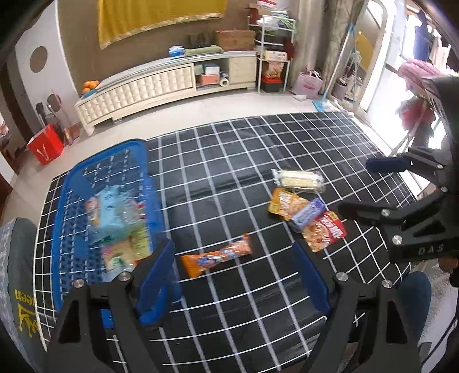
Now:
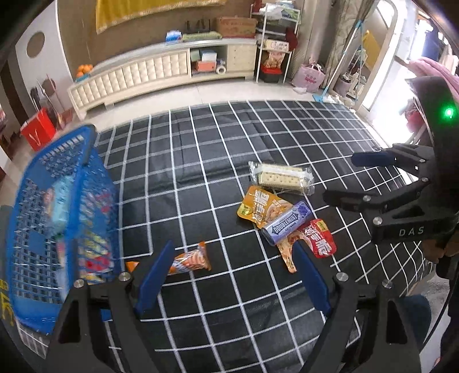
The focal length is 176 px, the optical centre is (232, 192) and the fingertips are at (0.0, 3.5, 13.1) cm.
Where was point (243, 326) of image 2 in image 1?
[282, 299]
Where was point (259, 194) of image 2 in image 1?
[283, 194]
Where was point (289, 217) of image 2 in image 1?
[308, 210]
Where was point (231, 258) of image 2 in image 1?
[268, 245]
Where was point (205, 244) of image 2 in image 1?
[248, 235]
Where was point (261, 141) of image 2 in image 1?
[278, 151]
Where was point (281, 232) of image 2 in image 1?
[304, 221]
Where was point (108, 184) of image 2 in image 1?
[154, 192]
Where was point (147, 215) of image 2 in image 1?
[192, 217]
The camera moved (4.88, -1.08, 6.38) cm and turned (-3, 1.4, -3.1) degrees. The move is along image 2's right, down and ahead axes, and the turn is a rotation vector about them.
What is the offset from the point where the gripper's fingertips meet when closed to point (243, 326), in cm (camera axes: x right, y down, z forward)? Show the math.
In image 1: (282, 299)
Lens distortion: too large to triangulate
Estimated depth ~ 17.3 cm
Right of the camera ~ 1.4 cm
Down from the camera ~ 16.7 cm
From the fingertips = (right, down, depth) - fingertips = (1.4, 16.7, 17.3) - (0.0, 3.5, 13.1) = (1.4, 13.2, 4.2) cm
Between the fingers? no
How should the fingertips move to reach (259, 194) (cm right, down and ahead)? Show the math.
In image 1: (283, 194)
Lens distortion: too large to triangulate
Estimated depth ~ 26.6 cm
Right of the camera = (x - centre x) * depth / focal length = (259 - 232) * 26.6 / 176 = 4.1 cm
Down from the camera = (y - centre y) * depth / focal length = (194 - 192) * 26.6 / 176 = 0.3 cm
From the fingertips = (right, down, depth) - fingertips = (4.1, 0.3, 26.6) - (0.0, 3.5, 13.1) = (4.1, -3.2, 13.5) cm
Between the fingers? no
